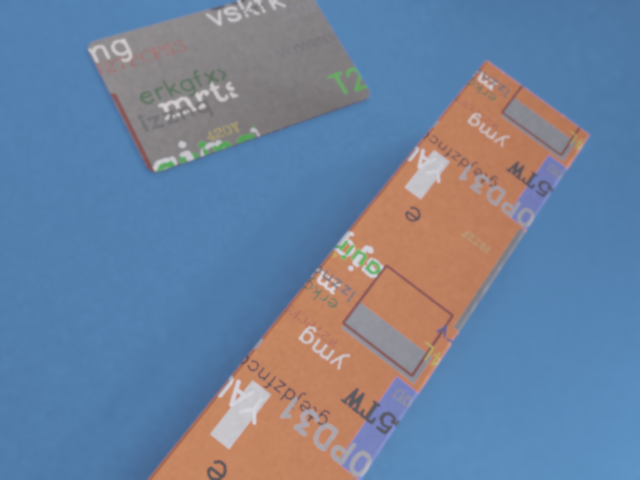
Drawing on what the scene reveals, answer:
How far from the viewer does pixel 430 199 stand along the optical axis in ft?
0.756

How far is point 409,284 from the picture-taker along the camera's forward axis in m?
0.218

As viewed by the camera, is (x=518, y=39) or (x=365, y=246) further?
(x=518, y=39)

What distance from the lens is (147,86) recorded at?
10.82 inches

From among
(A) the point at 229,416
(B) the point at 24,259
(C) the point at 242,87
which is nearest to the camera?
(A) the point at 229,416

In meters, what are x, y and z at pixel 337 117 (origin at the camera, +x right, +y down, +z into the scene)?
(0.006, -0.043, 0.288)

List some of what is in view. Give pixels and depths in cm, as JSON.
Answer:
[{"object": "card", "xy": [225, 77], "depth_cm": 28.3}]

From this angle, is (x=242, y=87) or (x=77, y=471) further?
(x=242, y=87)

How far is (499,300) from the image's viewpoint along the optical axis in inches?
10.72

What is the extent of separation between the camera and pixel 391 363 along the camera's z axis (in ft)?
0.682

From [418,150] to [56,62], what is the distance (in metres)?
0.126

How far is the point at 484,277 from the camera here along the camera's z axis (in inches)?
8.82

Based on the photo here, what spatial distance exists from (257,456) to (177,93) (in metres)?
0.136

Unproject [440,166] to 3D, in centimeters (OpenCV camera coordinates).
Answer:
(3.5, -2.1, 23.6)

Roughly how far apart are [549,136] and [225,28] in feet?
0.396

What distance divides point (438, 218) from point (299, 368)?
0.197ft

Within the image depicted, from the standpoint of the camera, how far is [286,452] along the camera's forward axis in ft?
0.633

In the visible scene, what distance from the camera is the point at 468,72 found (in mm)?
309
